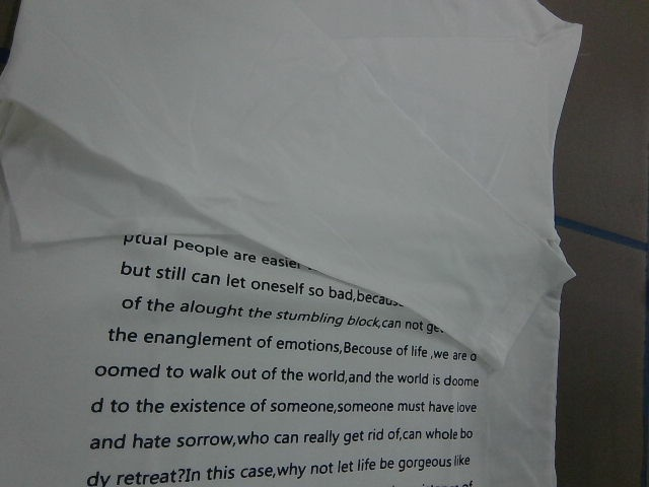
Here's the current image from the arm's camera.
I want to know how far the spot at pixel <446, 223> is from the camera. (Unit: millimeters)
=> 429mm from the camera.
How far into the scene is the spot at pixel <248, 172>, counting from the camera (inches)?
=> It's about 14.0in away.
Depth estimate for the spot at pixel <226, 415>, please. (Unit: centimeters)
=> That's 33.2cm.
